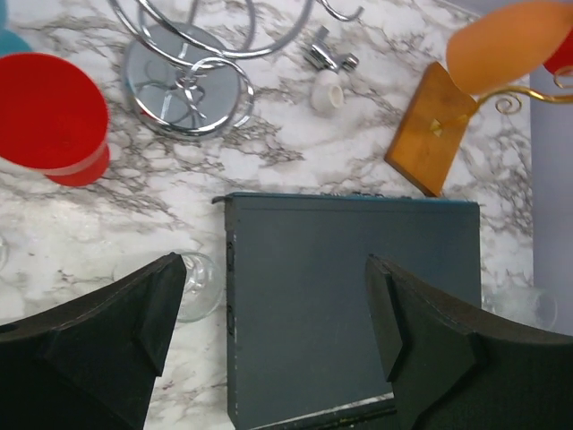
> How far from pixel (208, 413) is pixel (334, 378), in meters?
0.172 m
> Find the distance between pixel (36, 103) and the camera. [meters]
0.251 m
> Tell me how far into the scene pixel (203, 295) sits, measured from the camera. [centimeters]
45.1 cm
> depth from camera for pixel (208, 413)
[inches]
17.6 in
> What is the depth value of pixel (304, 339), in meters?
0.461 m
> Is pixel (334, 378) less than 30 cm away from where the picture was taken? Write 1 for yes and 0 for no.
0
